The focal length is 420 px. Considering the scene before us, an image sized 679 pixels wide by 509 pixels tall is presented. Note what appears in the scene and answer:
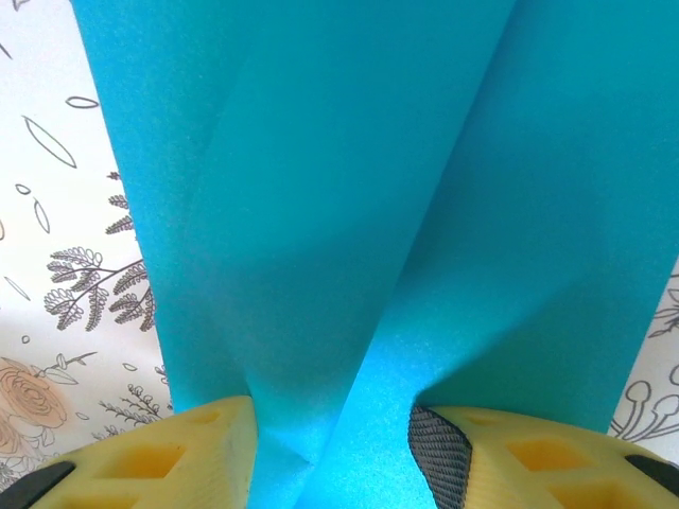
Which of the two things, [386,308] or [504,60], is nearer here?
[504,60]

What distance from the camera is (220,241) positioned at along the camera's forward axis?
3.02 inches

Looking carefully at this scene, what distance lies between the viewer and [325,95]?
0.06m

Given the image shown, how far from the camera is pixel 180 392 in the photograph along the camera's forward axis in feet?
0.34

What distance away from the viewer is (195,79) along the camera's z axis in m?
0.07

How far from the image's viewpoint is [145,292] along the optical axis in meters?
0.10

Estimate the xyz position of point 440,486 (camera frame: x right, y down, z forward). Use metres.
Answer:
(0.021, 0.049, 0.087)

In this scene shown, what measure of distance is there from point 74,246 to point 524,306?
9.6 cm

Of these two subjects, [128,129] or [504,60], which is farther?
[128,129]

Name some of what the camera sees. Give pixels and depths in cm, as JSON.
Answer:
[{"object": "paper", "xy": [350, 244], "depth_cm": 7.1}]

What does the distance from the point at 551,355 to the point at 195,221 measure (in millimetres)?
68

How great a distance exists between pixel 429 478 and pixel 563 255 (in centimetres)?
6.0

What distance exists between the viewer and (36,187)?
0.293 feet

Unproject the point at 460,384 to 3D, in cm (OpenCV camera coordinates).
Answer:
(2.3, 2.5, 8.0)

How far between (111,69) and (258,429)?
7.9 centimetres

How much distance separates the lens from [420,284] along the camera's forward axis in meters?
0.07

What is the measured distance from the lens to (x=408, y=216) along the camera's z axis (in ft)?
0.22
